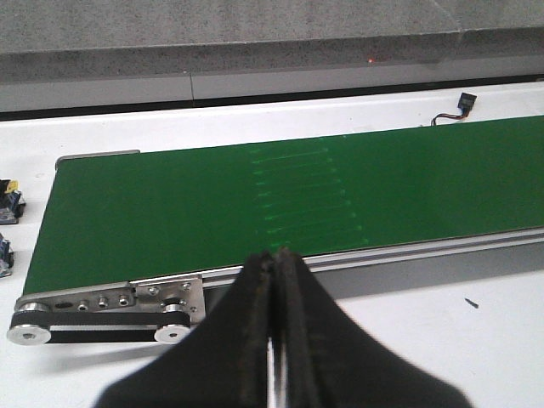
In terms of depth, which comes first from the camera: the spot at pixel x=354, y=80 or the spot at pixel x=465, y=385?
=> spot at pixel x=465, y=385
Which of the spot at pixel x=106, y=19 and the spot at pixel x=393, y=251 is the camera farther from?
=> spot at pixel x=106, y=19
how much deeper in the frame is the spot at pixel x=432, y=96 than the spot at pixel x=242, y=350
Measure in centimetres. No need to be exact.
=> 56
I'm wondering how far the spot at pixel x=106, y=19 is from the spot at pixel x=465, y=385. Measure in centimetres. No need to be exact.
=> 58
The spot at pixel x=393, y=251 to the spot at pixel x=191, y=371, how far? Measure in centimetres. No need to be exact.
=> 31
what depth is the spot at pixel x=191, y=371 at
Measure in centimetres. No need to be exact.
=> 6
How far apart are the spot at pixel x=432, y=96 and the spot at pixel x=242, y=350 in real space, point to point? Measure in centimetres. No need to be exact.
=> 63
